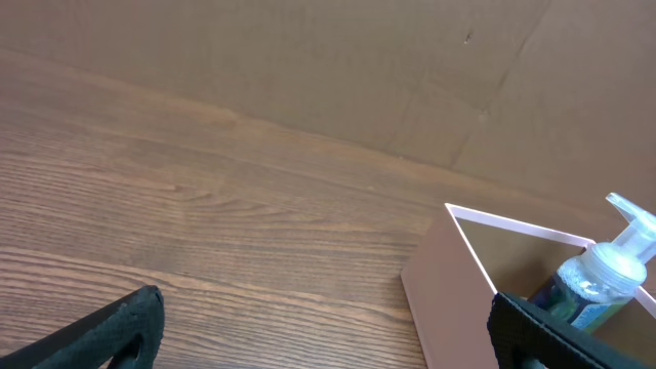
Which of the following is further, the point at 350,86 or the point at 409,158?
the point at 409,158

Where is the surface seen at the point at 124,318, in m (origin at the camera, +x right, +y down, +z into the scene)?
(-0.048, 0.031, 0.077)

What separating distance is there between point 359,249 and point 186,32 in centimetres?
42.5

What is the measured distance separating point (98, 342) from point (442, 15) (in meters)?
0.590

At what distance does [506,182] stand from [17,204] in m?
0.785

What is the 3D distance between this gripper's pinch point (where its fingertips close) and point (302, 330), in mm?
206

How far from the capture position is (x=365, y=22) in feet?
1.710

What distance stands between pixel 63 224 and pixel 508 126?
2.279ft

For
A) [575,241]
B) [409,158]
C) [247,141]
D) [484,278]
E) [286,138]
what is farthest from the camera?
[409,158]

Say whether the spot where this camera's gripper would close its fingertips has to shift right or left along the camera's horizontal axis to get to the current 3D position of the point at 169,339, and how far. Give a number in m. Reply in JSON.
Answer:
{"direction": "left", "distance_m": 0.115}

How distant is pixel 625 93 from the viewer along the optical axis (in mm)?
614

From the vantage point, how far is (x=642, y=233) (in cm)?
27.2

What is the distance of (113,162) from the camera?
379mm

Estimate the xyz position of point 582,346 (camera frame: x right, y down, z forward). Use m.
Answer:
(0.049, 0.031, 0.063)

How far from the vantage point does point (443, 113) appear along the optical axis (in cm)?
61.6

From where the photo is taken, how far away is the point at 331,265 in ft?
1.160

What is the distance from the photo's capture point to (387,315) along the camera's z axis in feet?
1.065

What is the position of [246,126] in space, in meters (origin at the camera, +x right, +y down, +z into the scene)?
(-0.137, -0.100, 0.558)

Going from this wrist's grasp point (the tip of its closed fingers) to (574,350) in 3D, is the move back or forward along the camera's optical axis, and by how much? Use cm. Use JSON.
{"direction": "back", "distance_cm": 3.1}

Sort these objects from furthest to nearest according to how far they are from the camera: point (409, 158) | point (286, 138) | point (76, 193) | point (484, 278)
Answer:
point (409, 158)
point (286, 138)
point (76, 193)
point (484, 278)

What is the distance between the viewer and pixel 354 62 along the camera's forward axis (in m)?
0.555

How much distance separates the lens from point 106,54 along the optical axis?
52.7 cm

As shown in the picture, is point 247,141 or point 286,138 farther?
point 286,138

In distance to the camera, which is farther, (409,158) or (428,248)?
(409,158)

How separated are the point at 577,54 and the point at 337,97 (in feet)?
1.381

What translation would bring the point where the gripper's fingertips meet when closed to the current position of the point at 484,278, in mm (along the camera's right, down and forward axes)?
(116, 34, 149)

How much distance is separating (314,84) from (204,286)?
39.7 cm
